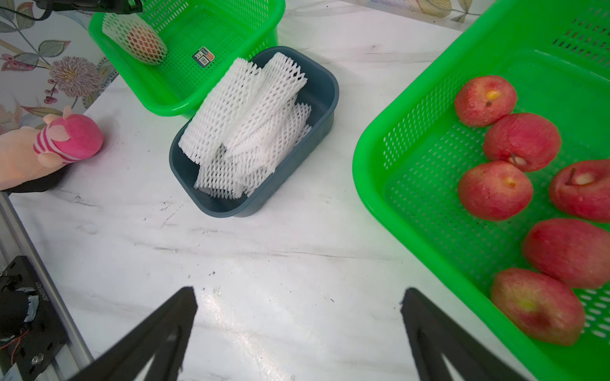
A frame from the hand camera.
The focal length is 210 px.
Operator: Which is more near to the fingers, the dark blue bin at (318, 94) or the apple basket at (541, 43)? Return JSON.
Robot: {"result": "dark blue bin"}
